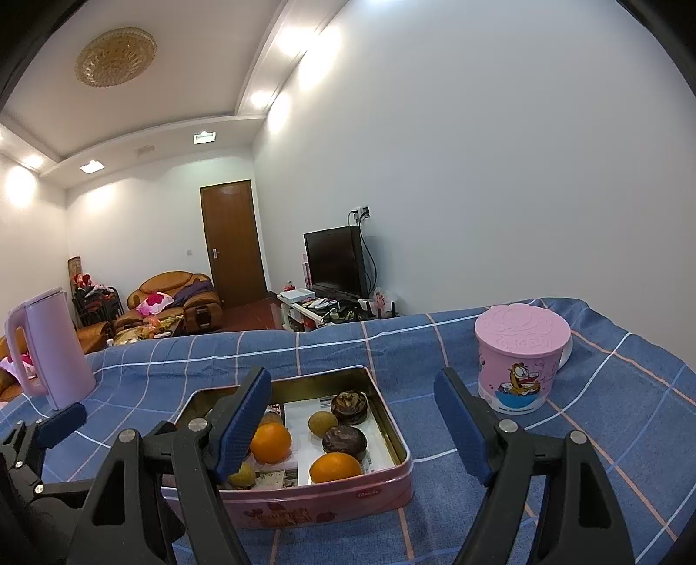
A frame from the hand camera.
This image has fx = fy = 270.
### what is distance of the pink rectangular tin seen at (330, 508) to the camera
About 13.7 cm

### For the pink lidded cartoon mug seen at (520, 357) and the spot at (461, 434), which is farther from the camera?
The pink lidded cartoon mug seen at (520, 357)

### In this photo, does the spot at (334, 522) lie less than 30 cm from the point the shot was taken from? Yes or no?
Yes

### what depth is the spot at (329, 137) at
About 177.9 cm

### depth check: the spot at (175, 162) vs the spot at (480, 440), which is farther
The spot at (175, 162)

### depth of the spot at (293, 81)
About 209.8 cm

